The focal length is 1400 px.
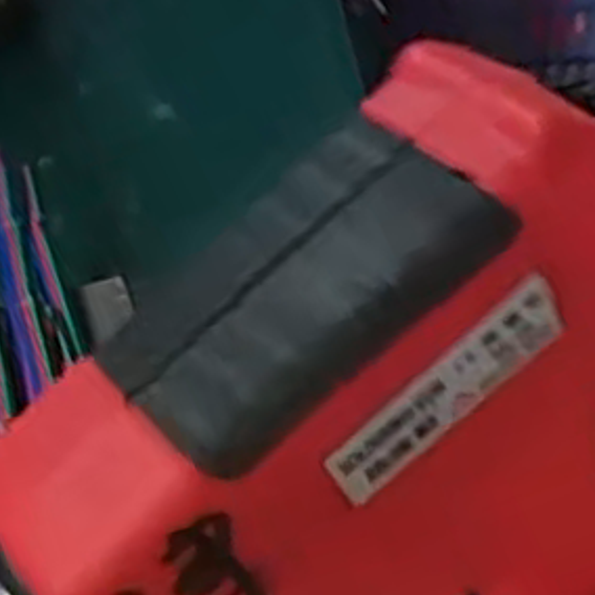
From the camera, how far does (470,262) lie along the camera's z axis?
15.5 cm

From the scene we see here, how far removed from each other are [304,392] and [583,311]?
1.56 inches

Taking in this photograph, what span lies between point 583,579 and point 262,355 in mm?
78

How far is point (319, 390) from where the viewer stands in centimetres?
15.1

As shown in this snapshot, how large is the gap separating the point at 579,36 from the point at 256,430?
50.42 inches

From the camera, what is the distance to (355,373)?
0.500 ft

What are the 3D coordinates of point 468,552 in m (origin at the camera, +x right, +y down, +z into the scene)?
(0.022, 0.033, 0.186)

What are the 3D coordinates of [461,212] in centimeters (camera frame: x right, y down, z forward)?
(1.8, -0.9, 15.3)

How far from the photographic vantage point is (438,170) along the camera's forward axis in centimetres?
15.6

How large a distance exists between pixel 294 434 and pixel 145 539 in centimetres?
1.9

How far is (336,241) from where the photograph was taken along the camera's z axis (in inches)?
6.15

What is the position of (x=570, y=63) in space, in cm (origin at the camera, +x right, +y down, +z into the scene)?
(26.6, -22.9, 139.8)

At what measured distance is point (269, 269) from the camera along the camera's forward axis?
157mm

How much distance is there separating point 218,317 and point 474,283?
0.093ft

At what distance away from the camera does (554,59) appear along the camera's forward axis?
139.2 cm

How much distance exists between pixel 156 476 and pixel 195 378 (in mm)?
12

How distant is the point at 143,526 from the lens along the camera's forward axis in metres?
0.147

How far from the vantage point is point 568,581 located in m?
0.204
